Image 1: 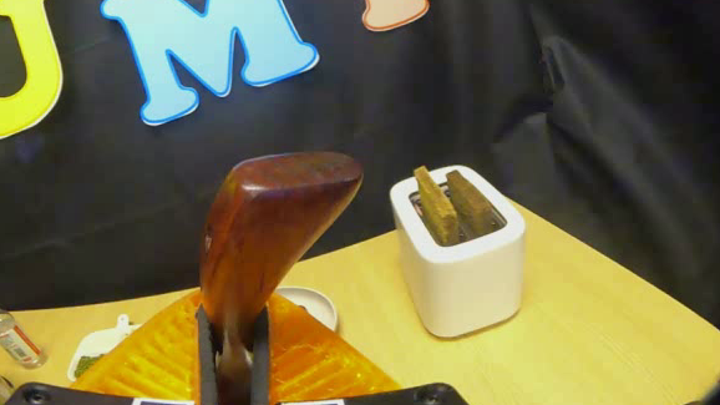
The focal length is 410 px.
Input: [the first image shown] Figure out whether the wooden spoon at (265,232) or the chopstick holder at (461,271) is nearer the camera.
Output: the wooden spoon
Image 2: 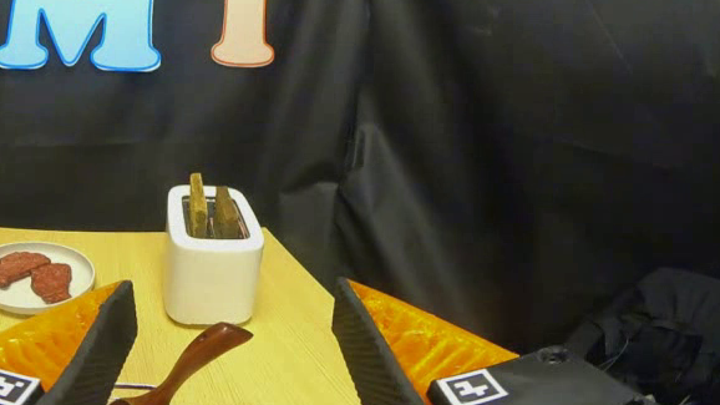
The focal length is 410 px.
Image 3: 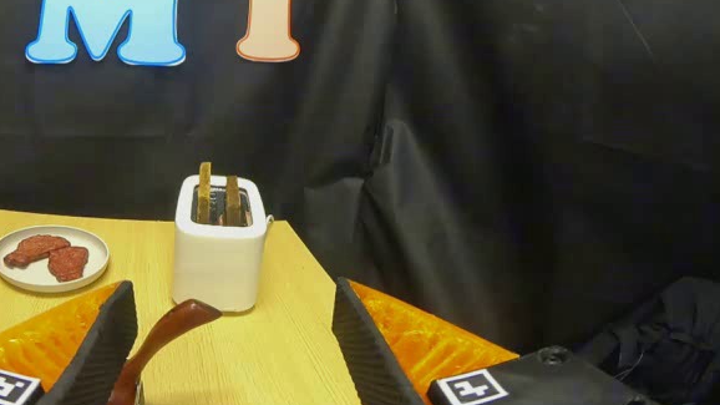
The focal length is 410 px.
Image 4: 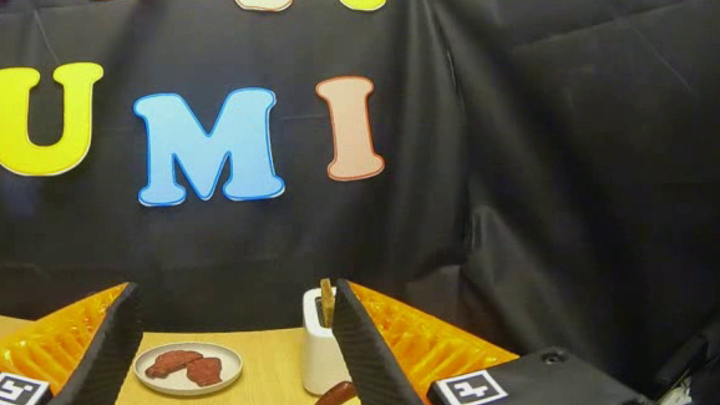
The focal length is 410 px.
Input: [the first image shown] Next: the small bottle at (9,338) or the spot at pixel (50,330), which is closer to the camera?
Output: the small bottle at (9,338)
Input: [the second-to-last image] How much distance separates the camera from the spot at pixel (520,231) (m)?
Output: roughly 0.841 meters
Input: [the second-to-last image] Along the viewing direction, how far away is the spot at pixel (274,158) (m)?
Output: roughly 1.041 meters
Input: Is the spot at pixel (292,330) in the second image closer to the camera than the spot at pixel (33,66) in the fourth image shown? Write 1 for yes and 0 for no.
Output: 1
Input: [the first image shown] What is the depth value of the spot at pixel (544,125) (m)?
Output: roughly 0.917 meters
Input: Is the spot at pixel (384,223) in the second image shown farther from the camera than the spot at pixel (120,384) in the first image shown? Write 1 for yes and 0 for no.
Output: 1
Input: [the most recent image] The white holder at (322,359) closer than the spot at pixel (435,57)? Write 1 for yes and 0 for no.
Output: 1
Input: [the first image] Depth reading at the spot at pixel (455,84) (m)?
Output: roughly 0.902 meters
